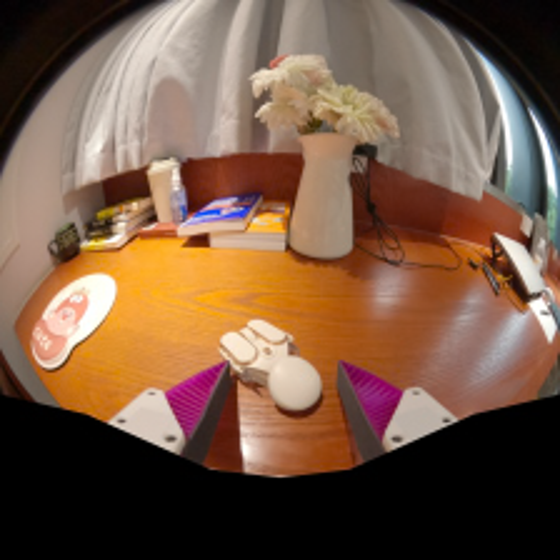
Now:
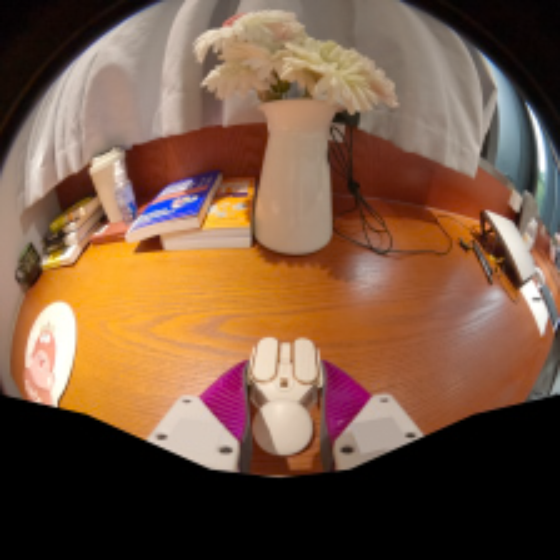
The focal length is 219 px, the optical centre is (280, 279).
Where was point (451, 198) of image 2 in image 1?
[464, 227]
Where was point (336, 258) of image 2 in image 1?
[355, 265]
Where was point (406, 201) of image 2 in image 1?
[422, 229]
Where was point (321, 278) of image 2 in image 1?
[341, 276]
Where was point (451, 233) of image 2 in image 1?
[461, 255]
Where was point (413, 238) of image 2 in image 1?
[425, 257]
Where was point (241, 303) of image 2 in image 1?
[273, 286]
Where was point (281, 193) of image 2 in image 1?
[312, 207]
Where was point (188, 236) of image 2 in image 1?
[233, 236]
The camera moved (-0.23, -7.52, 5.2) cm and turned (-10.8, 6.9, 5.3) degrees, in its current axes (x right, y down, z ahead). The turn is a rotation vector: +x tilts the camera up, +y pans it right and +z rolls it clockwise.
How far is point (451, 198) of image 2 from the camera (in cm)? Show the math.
Same point in image 1: (464, 227)
Lens distortion: too large to triangulate
Estimated depth: about 48.6 cm
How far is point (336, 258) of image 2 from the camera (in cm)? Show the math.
Same point in image 1: (355, 265)
Lens distortion: small
Without the rotation = (355, 265) rotated by (10.8, -6.9, -5.3) degrees = (325, 218)
Disparity in y = 218 - 258 = -40 px
Pixels from centre = 218 - 279 = -61 px
Depth = (focal length * move down - pixels from centre * move ahead) / disparity = (219 * (-7.52) - (-61) * 5.2) / (-40) = (-1646.88 - (-317.2)) / (-40) = -1329.68 / (-40) = 33.2 cm
